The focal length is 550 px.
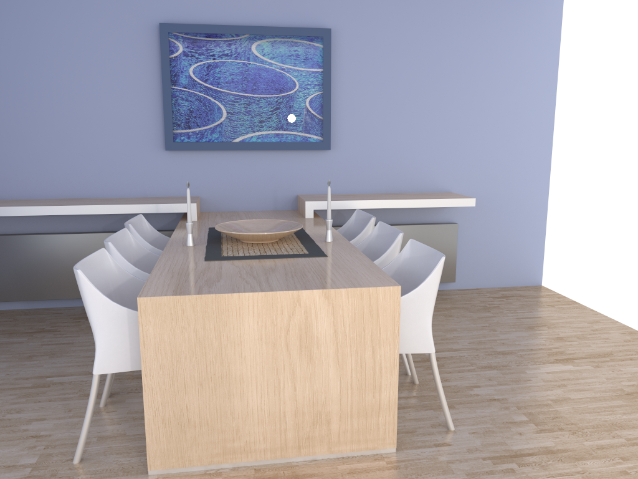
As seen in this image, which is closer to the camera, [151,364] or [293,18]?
[151,364]

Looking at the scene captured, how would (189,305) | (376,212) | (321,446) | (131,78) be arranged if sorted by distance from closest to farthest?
(189,305), (321,446), (131,78), (376,212)

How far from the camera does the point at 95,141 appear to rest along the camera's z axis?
4091 mm

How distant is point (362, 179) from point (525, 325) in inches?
65.1

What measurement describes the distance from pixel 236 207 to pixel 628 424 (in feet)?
9.72

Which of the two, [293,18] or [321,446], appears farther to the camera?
[293,18]

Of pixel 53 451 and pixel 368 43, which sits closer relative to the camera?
pixel 53 451

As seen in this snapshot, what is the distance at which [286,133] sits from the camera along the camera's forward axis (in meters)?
4.24

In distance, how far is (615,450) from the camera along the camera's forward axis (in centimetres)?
232

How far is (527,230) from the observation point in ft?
15.7

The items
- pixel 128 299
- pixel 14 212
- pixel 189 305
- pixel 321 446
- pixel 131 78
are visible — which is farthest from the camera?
pixel 131 78

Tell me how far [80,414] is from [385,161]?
289 cm

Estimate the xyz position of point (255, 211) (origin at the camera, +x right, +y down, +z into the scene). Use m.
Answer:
(-0.50, -0.22, 4.33)

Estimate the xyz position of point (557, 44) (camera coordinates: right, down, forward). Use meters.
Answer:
(1.95, -1.60, 4.53)

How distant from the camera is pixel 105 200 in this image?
401cm

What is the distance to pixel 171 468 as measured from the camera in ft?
7.09

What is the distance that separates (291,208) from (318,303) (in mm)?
2347

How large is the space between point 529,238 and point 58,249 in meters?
3.83

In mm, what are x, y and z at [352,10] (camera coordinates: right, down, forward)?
(255, -1748, 4219)

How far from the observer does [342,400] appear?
223 centimetres

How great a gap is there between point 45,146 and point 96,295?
7.81ft

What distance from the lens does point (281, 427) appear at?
2207 mm

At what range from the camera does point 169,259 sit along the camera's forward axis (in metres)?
2.64
